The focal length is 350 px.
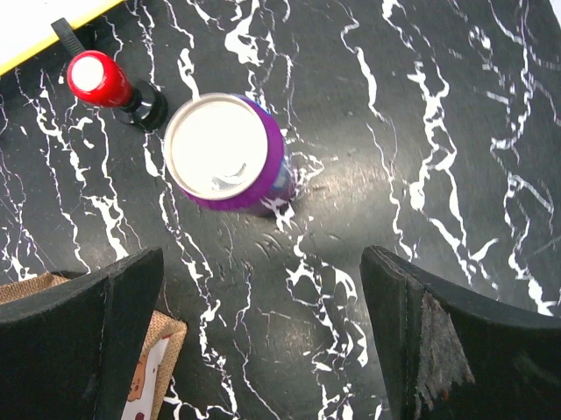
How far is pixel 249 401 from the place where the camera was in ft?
0.92

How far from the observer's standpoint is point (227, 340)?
286mm

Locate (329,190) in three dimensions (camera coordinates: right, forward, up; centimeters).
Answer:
(3.9, 27.8, 1.8)

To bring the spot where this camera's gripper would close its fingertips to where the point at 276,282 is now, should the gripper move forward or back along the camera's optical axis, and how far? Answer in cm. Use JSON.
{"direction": "forward", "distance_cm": 13.2}

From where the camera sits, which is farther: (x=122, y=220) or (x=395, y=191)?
(x=122, y=220)

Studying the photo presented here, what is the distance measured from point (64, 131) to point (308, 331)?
0.28 m

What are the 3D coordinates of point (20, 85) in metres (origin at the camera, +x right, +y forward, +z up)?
(-0.245, 0.321, 0.121)

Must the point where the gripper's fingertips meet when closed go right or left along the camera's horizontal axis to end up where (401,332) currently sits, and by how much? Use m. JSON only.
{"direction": "right", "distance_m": 0.045}

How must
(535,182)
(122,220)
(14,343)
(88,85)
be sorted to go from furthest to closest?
(122,220) > (535,182) > (88,85) > (14,343)

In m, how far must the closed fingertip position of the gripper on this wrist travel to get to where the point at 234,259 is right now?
0.14

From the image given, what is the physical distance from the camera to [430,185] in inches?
10.53

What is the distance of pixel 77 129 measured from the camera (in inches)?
12.26

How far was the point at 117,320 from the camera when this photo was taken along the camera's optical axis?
104 millimetres

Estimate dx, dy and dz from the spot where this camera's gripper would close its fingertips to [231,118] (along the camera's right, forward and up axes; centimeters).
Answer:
(-1.7, 2.4, 6.5)

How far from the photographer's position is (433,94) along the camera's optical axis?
10.61 inches

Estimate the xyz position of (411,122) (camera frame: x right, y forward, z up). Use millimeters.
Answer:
(103, 271, 72)

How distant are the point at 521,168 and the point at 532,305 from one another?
10.3cm

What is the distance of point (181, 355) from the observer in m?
0.29

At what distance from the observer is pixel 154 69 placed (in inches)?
11.93

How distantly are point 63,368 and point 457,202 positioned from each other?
26.7 cm

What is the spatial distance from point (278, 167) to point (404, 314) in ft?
0.35

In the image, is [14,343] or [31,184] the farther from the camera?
[31,184]

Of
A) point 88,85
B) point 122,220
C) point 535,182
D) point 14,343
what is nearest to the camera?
point 14,343

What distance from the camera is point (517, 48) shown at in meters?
0.26

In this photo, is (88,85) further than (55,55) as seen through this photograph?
No

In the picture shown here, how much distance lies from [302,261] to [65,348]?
0.21m

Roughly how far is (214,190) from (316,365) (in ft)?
0.58
